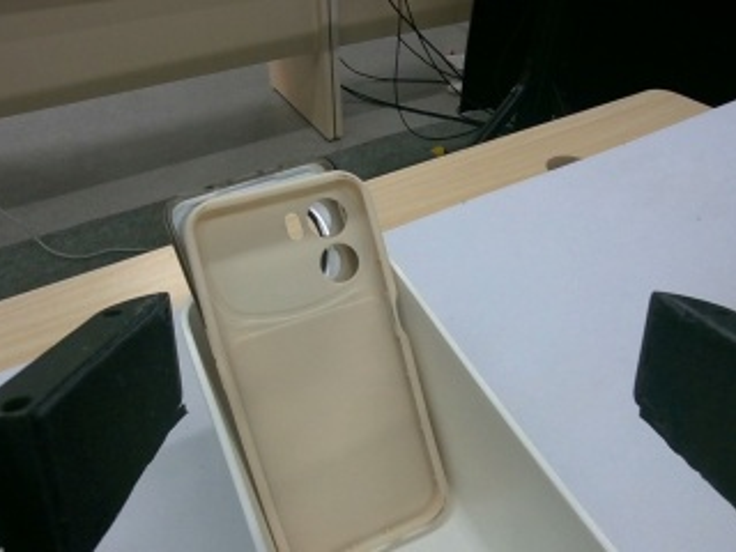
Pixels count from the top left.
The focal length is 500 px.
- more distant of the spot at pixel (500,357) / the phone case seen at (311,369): The spot at pixel (500,357)
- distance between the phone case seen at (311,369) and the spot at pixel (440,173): 33.0 cm
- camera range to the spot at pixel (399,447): 23.3 cm
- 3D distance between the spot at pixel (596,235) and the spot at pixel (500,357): 15.7 cm
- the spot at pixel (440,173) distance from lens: 50.2 cm
